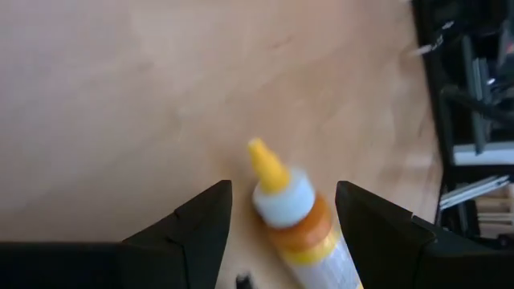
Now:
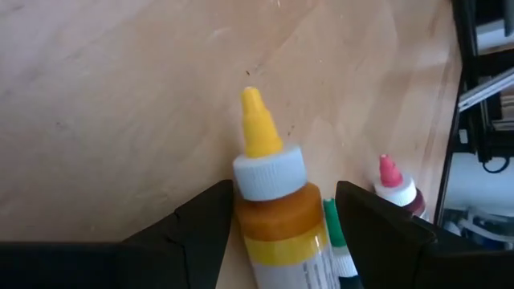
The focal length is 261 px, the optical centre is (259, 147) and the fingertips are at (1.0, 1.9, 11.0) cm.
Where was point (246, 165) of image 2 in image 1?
[266, 202]
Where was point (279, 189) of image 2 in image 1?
[296, 215]
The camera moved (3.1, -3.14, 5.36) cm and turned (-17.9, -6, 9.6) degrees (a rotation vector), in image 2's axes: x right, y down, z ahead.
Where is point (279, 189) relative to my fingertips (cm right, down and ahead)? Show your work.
Same point in image 1: (296, 215)
Lens distortion: small
Without the rotation = (296, 215) rotated by (17.9, 6, -9.6) degrees = (327, 123)
Shift in y = 123 - 189 = -66 px
Pixels from centre = 123 - 147 = -24 px
Depth = (focal length * move down - pixels from centre * move ahead) / shift = (261 * (-3.14) - (-24) * 5.36) / (-66) = (-819.54 - (-128.64)) / (-66) = -690.9 / (-66) = 10.5 cm
Right of the camera = (x - centre x) * depth / focal length = (279 - 259) * 10.5 / 261 = 0.8 cm
Down from the camera = (y - centre y) * depth / focal length = (189 - 147) * 10.5 / 261 = 1.7 cm
From the fingertips = (right, down, depth) - fingertips = (0.8, 1.7, 10.5) - (1.0, 1.9, 11.0) = (-0.2, -0.2, -0.5) cm
Between the fingers? yes
